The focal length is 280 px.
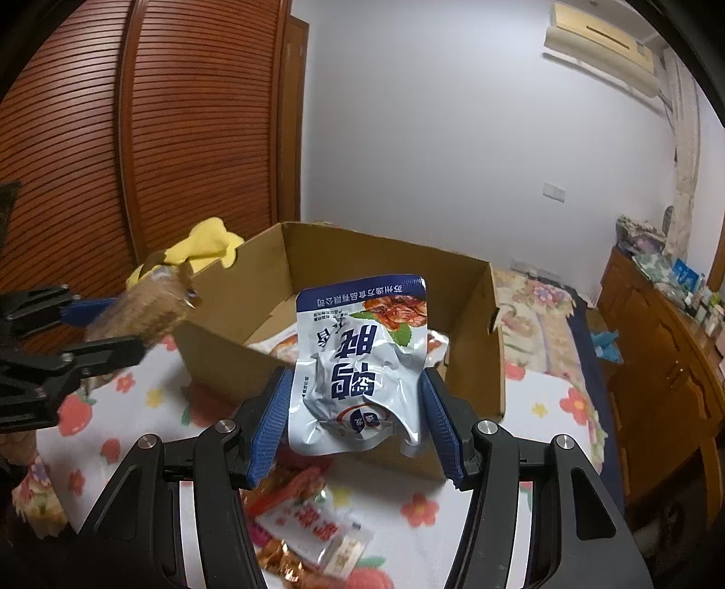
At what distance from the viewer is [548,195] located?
4.768ft

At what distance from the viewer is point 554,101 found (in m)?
1.099

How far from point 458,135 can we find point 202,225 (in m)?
1.679

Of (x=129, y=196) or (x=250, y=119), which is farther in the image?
(x=250, y=119)

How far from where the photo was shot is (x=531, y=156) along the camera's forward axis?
1383 mm

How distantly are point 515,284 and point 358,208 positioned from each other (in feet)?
4.645

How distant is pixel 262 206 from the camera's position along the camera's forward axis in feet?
3.844

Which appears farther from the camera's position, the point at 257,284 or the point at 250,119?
the point at 250,119

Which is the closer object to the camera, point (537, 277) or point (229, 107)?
point (229, 107)

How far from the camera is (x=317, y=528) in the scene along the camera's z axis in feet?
0.526

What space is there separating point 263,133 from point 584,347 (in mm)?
1571

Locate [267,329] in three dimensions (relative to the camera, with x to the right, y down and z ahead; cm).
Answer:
(-12.5, 4.2, 38.1)

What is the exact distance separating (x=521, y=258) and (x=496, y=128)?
3.082 feet

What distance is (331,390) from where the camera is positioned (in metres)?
0.104

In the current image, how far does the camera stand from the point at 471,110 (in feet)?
4.634

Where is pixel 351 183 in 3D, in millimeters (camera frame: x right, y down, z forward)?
(-26, -916, 2070)

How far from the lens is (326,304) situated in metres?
0.141

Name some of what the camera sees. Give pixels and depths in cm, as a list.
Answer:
- slatted wardrobe (181, 136): 66.9 cm
- biscuit pack (145, 313): 11.7 cm
